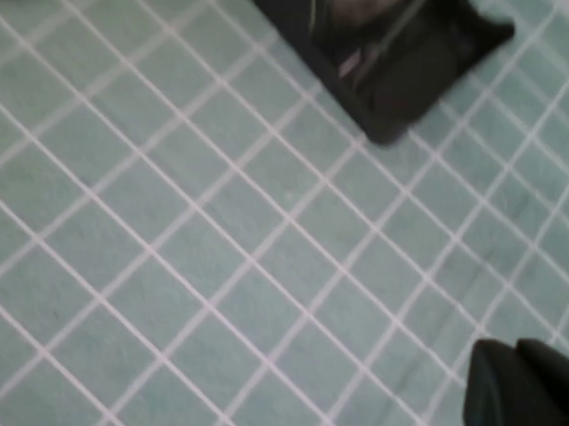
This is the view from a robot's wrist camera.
For the log: distance between point (50,415) and the rack at (409,71)? -> 346 mm
is point (50,415) nearer to camera compared to the rack at (409,71)
Reply YES or NO. -> YES
Find the distance between point (33,260) and the camera. -> 331 mm
How far is point (476,327) located from point (33,260)? -> 293 mm
Not the pixel distance, the real one: how far is point (328,236) from point (343,310)? -> 51 mm
Need depth of point (543,159) from the camera. -> 475 mm
I'd like to know which is nearer the camera: point (457,95) or point (343,310). -> point (343,310)
Depth to point (328,236), please. -> 394 mm
